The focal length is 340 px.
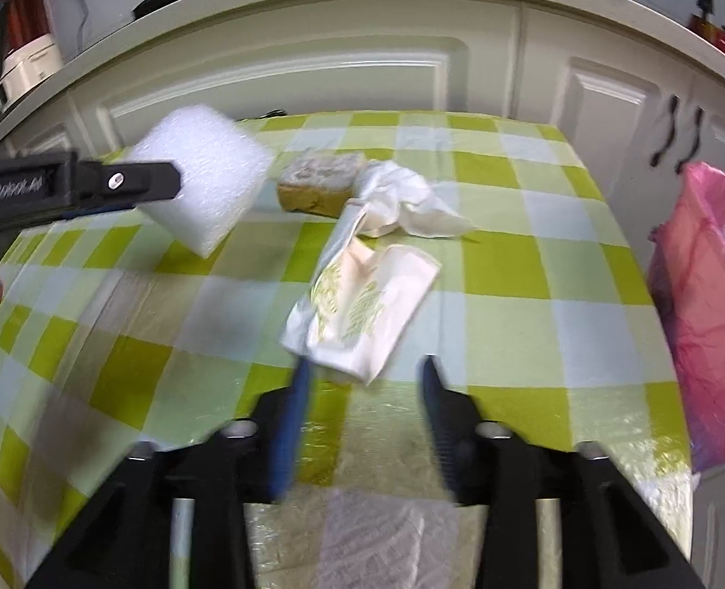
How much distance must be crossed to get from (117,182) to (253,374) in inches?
4.63

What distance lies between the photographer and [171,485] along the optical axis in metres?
0.062

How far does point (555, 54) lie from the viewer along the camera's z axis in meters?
0.285

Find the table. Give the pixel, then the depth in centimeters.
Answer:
[503,273], 20.0 centimeters

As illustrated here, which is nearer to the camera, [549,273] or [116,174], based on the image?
[116,174]

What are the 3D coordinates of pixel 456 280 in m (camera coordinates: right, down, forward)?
(0.057, -0.008, 0.199)

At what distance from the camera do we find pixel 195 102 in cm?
40.2

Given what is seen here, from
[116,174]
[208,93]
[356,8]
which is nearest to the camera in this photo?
[116,174]

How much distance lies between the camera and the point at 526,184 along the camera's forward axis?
258mm

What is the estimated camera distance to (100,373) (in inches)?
6.88

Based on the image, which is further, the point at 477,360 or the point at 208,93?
the point at 208,93

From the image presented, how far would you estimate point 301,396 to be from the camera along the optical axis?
98 mm

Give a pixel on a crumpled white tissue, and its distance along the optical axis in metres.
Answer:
[406, 199], 0.200 metres

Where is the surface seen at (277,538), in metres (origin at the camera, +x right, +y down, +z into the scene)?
(-0.038, 0.109, 0.118)

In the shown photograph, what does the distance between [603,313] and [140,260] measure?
0.349m

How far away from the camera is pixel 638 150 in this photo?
0.349 meters

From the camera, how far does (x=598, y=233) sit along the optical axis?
0.709ft

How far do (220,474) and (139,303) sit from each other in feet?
0.663

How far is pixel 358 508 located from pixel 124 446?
0.137 m
